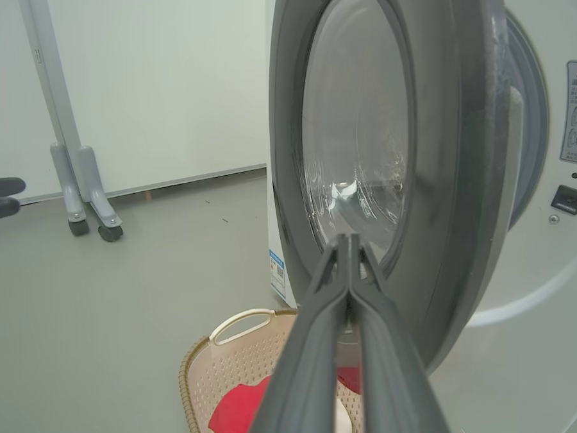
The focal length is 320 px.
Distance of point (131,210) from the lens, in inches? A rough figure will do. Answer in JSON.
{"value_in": 49}
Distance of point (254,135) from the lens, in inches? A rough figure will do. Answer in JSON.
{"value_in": 50}
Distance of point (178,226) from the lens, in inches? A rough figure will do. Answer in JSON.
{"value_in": 44}
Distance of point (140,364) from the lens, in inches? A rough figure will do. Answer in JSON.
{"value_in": 24}
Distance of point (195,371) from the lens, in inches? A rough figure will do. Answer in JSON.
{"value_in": 19}
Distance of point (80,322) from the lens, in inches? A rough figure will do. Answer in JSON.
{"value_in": 28}
